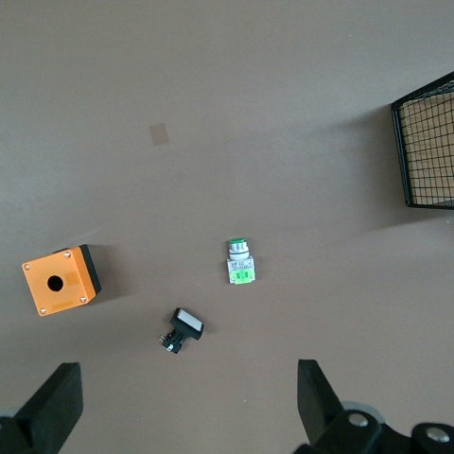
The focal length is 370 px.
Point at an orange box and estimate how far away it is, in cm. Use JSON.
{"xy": [63, 281], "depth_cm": 49.2}
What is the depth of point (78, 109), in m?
0.529
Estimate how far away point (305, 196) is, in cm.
54.8
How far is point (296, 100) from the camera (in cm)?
53.3
